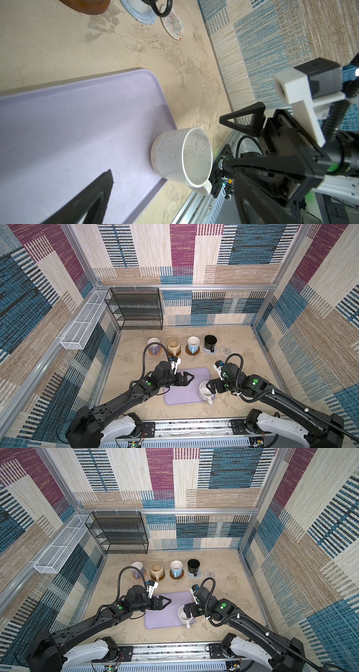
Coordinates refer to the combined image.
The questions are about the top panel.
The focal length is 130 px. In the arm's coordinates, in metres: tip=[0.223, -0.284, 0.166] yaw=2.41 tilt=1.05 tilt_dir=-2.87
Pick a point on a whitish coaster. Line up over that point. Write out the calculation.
Whitish coaster: at (173, 25)
Where the gripper would land: (105, 169)
Gap right in the picture ~ 0.130 m
Gap up in the picture ~ 0.381 m
Picture right, in the arm's axes = (cos(yaw), sin(yaw)) = (cos(2.41), sin(2.41)) = (-0.744, 0.668)
Picture up, in the arm's axes = (-sin(yaw), cos(yaw)) = (-0.668, -0.744)
Move = gap right * picture right + gap up * picture up = 0.130 * (-0.744, 0.668) + 0.381 * (-0.668, -0.744) = (-0.351, -0.197) m
Target = tip + move = (0.223, -0.284) + (-0.351, -0.197) = (-0.128, -0.481) m
Distance to move = sqrt((-0.351)**2 + (-0.197)**2) = 0.403 m
Lined up to begin with (within 0.02 m)? 0.403 >= 0.02, so no
